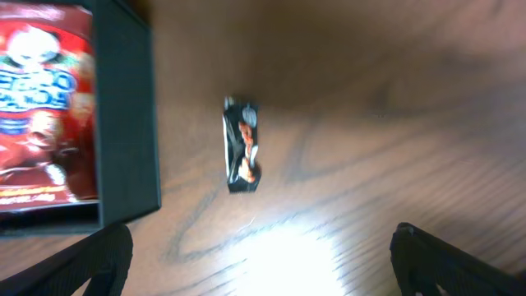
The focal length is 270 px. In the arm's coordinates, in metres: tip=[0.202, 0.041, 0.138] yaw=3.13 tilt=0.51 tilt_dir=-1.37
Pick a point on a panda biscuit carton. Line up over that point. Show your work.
Panda biscuit carton: at (46, 54)
Spot straight below the gripper: (280, 195)
Gap right in the image ≈ -0.152 m
Gap up in the image ≈ 0.100 m
Image right, in the arm's axes = (cos(yaw), sin(yaw)) = (cos(3.13), sin(3.13)) = (-1.000, 0.012)
Image up, in the arm's axes = (-sin(yaw), cos(yaw)) = (-0.012, -1.000)
Move = gap right × image right + gap up × image up = -0.152 × (-1.000, 0.012) + 0.100 × (-0.012, -1.000) = (0.151, -0.102) m
Goal = tip + move = (0.202, 0.041) + (0.151, -0.102) = (0.353, -0.061) m
Length of the move = √(0.151² + (-0.102)²) = 0.182 m
Already lined up (within 0.02 m)? 0.182 ≥ 0.02, so no
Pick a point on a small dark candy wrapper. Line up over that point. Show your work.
Small dark candy wrapper: at (240, 114)
Spot straight below the gripper: (280, 195)
Gap right in the image ≈ -0.034 m
Gap up in the image ≈ 0.072 m
Image right, in the arm's axes = (cos(yaw), sin(yaw)) = (cos(3.13), sin(3.13)) = (-1.000, 0.012)
Image up, in the arm's axes = (-sin(yaw), cos(yaw)) = (-0.012, -1.000)
Move = gap right × image right + gap up × image up = -0.034 × (-1.000, 0.012) + 0.072 × (-0.012, -1.000) = (0.033, -0.072) m
Goal = tip + move = (0.202, 0.041) + (0.033, -0.072) = (0.235, -0.031) m
Length of the move = √(0.033² + (-0.072)²) = 0.079 m
Already lined up (within 0.02 m)? 0.079 ≥ 0.02, so no
